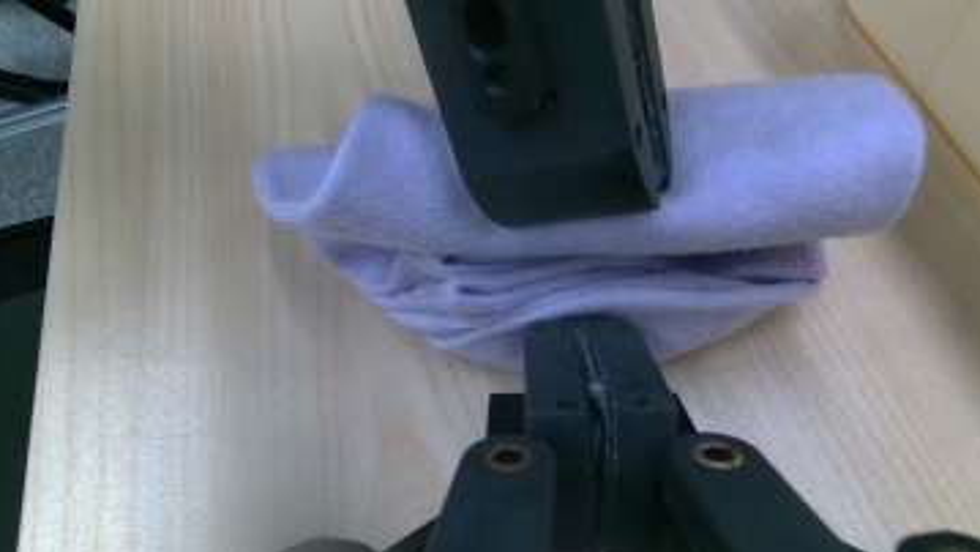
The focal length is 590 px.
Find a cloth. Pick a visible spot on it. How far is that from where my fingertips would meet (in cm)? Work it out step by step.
Where the fingertips would meet: pixel (569, 373), depth ≈ 11.2 cm
Cloth: pixel (798, 148), depth ≈ 8.2 cm
Ahead = object depth - fingertip depth = 8.2 - 11.2 = -3.0 cm
Right of the fingertips ≈ 2.9 cm
Down from the fingertips ≈ -3.3 cm
Distance = √(ahead² + right² + down²) = √((-3.0)² + 2.9² + (-3.3)²) = 5.3 cm
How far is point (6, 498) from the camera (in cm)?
20.4
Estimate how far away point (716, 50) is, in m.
0.155
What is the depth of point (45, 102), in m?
1.041
